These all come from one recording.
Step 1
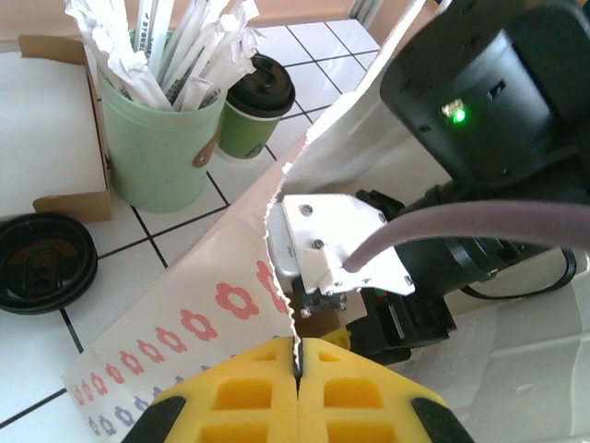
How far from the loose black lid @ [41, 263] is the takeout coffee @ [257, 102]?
256 mm
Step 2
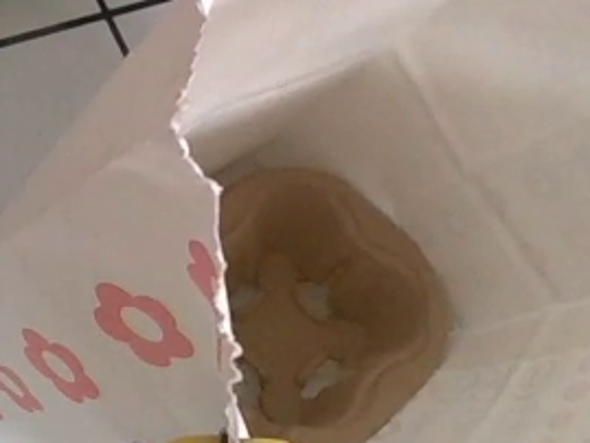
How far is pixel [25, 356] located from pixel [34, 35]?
257 mm
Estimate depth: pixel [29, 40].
365 mm
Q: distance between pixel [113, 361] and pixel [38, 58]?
274 mm
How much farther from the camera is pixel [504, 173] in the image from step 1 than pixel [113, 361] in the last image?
32 mm
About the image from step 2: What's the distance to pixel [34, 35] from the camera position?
367 mm
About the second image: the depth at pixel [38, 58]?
365 mm
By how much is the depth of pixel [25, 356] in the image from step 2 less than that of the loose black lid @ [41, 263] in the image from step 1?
184 mm
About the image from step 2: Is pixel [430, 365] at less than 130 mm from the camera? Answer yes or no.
no
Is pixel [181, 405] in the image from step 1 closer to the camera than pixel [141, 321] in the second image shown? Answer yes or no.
yes
